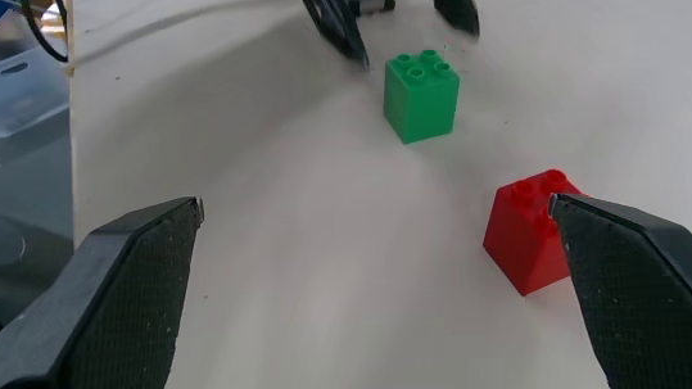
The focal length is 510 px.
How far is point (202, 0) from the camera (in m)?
0.416
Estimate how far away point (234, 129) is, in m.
0.295
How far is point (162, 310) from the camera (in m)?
0.081
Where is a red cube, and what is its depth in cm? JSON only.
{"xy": [536, 231], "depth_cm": 18.9}
